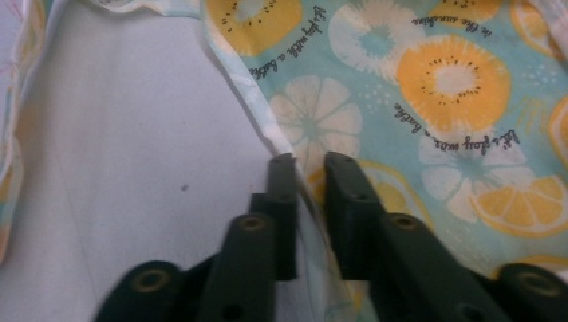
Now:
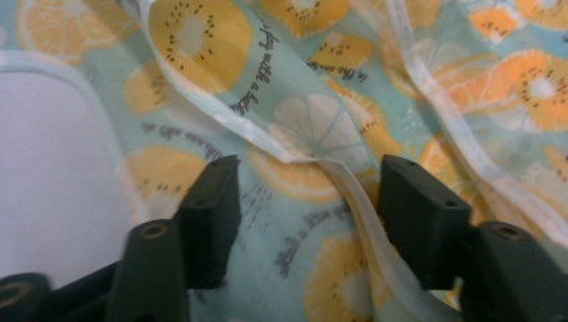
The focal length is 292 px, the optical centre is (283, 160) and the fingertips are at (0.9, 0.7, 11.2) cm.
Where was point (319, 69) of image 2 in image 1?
[438, 21]
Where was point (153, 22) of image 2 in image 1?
out of view
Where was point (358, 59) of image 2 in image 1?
[485, 13]
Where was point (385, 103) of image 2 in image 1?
[514, 58]
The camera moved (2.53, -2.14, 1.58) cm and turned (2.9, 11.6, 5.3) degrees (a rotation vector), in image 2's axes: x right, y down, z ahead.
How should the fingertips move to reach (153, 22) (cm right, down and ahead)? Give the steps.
In image 1: out of view, so can't triangulate
Depth by eye ~ 10.7 cm
Right of the camera = (x - centre x) * depth / focal length = (153 - 283) * 10.7 / 292 = -4.8 cm
Down from the camera = (y - centre y) * depth / focal length = (22 - 160) * 10.7 / 292 = -5.1 cm
Offset = (right, down, depth) - fingertips = (-4.8, -5.1, 10.7) - (0.9, 0.7, 11.2) = (-5.7, -5.8, -0.5) cm
Would closing now pinch that exact spot? no
